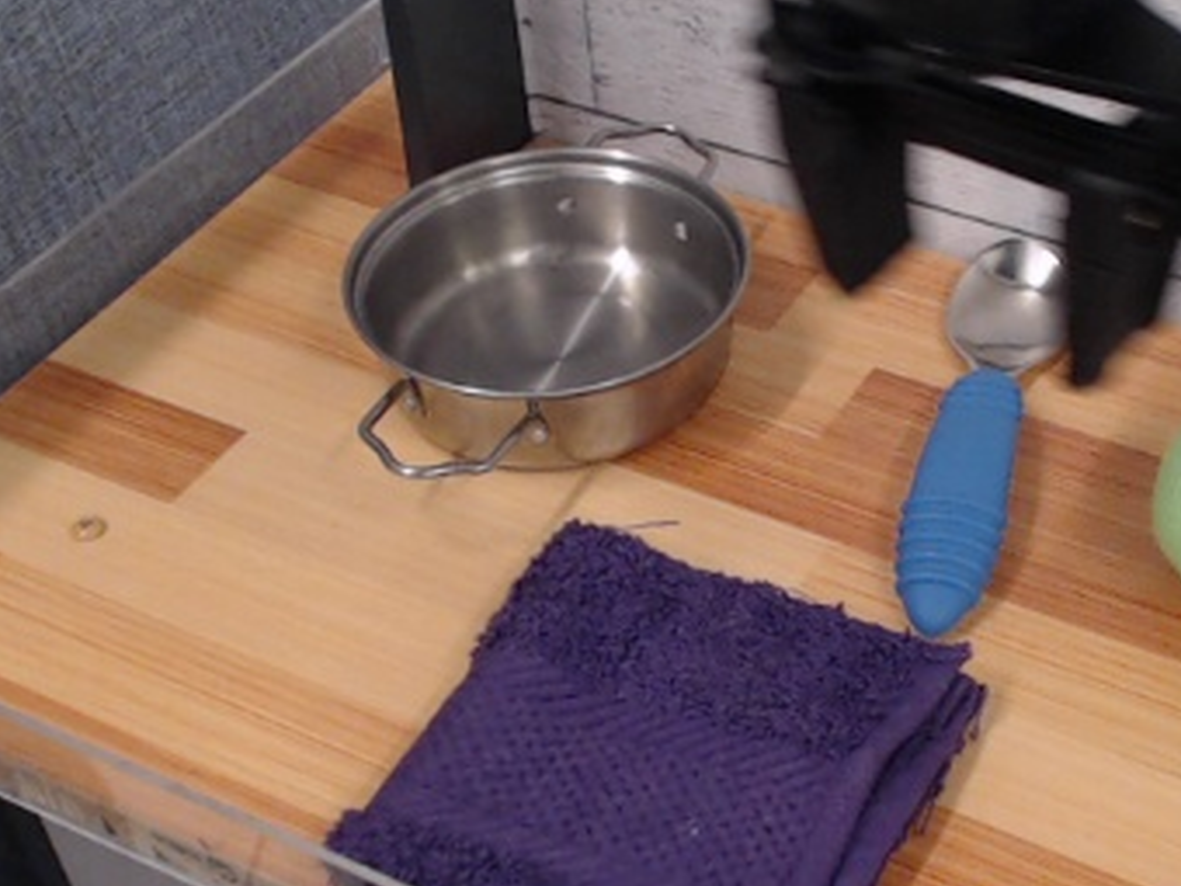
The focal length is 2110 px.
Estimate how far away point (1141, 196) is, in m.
0.37
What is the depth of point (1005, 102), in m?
0.39
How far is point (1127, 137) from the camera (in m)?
0.37
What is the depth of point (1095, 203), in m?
0.37
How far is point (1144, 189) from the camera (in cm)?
36.8
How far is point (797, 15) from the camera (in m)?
0.40
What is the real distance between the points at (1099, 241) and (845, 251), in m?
0.07
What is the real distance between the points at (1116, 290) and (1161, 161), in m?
0.03
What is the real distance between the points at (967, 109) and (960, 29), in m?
0.02
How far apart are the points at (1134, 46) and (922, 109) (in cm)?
4.6
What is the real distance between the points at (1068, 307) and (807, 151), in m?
0.06
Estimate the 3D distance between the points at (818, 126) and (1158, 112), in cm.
6.8
